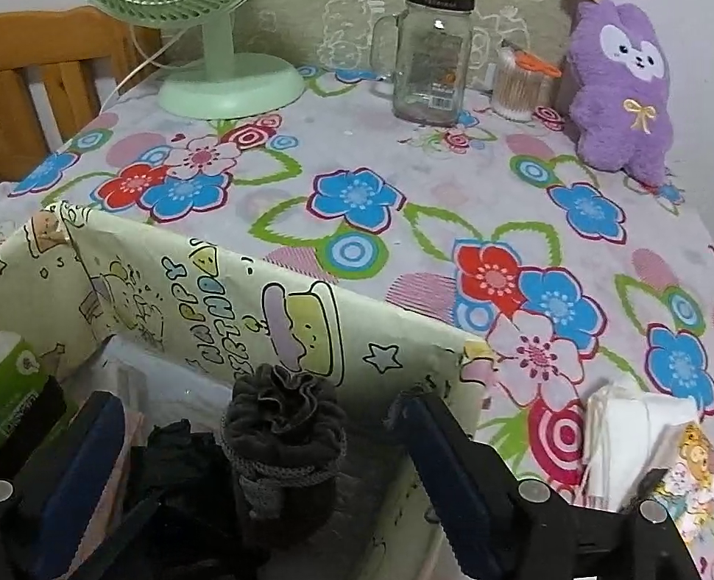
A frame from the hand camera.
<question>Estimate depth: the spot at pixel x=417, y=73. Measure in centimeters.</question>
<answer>From the viewpoint of this photo, the spot at pixel x=417, y=73 is 40.8 centimeters away.</answer>
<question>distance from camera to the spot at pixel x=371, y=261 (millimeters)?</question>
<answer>Relative to the camera, the spot at pixel x=371, y=261 sits at a depth of 303 millimeters.</answer>
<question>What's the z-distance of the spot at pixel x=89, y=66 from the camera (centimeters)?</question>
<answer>From the lens, the spot at pixel x=89, y=66 is about 55.9 centimeters away.</answer>
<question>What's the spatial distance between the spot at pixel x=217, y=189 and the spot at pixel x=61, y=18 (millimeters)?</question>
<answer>The segment joining the spot at pixel x=217, y=189 and the spot at pixel x=61, y=18 has a length of 467 millimeters.</answer>
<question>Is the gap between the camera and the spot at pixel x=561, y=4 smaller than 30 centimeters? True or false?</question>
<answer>False</answer>
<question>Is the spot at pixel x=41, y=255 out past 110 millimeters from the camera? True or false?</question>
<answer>True</answer>
